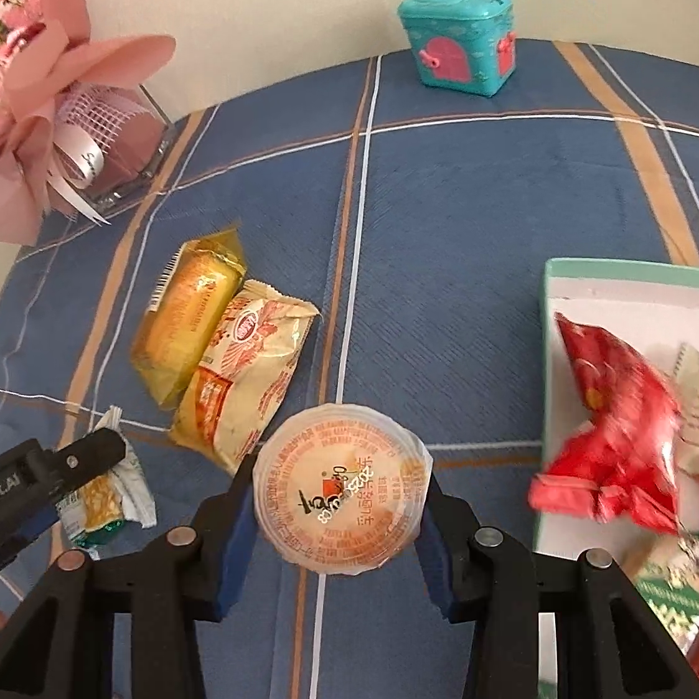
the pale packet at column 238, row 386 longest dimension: 9 cm
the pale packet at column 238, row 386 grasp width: 5 cm
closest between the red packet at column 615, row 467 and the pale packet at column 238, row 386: The red packet
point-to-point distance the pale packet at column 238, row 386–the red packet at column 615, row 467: 16 cm
